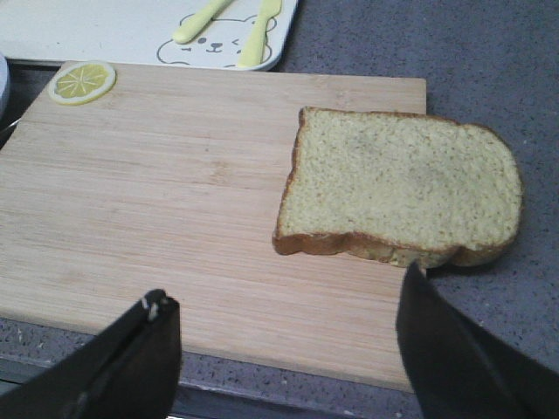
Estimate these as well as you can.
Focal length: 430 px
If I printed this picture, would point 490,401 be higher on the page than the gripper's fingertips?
no

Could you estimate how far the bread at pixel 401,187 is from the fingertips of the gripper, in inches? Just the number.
6.6

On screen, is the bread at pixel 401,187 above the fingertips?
yes

